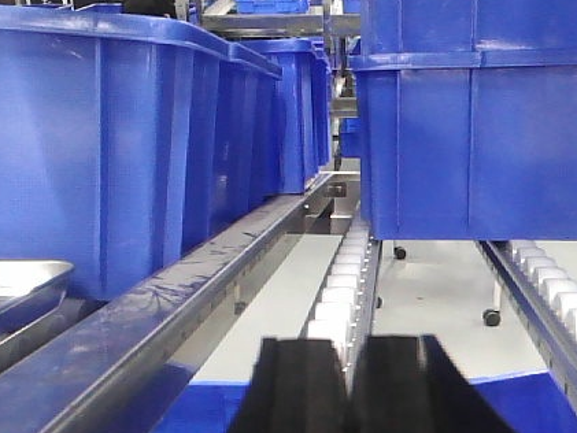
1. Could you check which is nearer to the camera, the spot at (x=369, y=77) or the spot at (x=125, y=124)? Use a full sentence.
Between the spot at (x=369, y=77) and the spot at (x=125, y=124), the one more in the foreground is the spot at (x=125, y=124).
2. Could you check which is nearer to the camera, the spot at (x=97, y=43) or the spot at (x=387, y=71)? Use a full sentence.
Between the spot at (x=97, y=43) and the spot at (x=387, y=71), the one more in the foreground is the spot at (x=97, y=43).
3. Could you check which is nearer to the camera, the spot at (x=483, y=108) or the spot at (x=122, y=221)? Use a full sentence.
Between the spot at (x=483, y=108) and the spot at (x=122, y=221), the one more in the foreground is the spot at (x=122, y=221).
